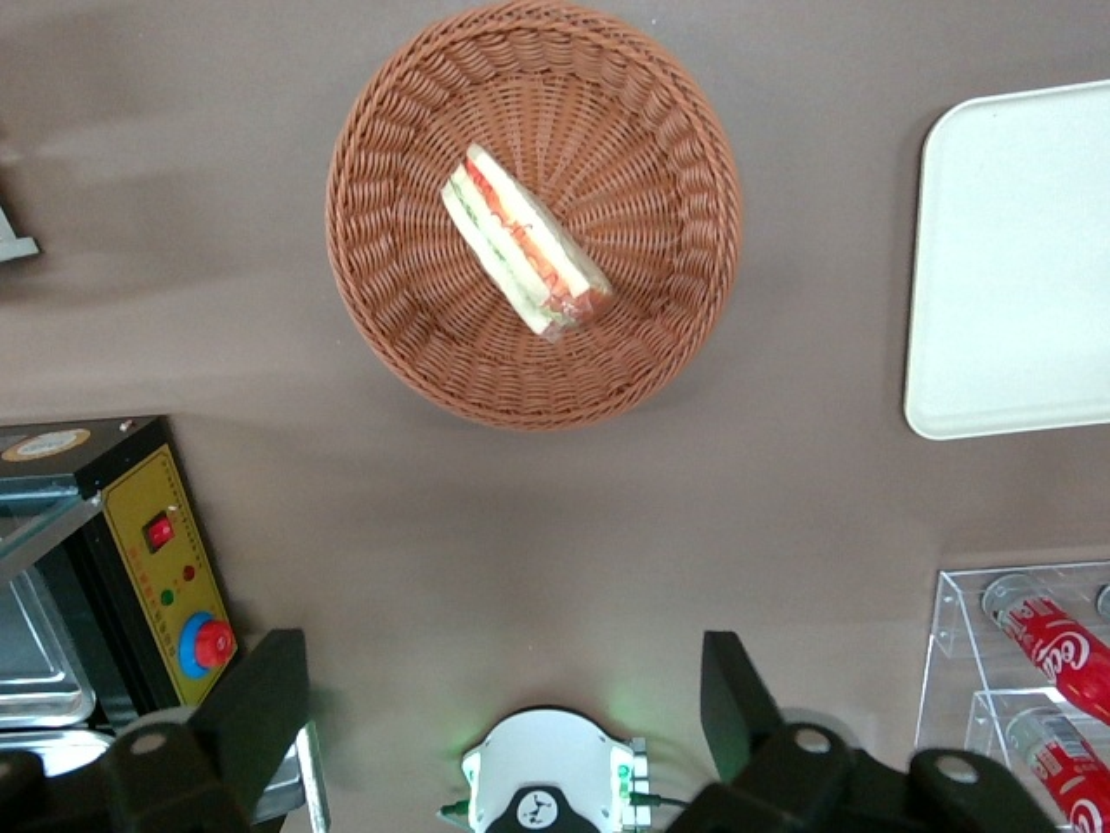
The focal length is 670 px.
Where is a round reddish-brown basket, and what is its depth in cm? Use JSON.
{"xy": [401, 332], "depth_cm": 52.4}
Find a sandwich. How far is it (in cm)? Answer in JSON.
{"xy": [522, 243], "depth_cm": 43.6}
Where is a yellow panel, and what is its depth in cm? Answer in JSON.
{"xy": [165, 575], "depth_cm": 57.3}
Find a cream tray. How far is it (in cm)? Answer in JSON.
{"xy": [1024, 261], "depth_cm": 51.9}
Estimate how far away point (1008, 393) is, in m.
0.561
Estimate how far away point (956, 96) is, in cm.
47.7
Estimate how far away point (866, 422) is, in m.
0.578
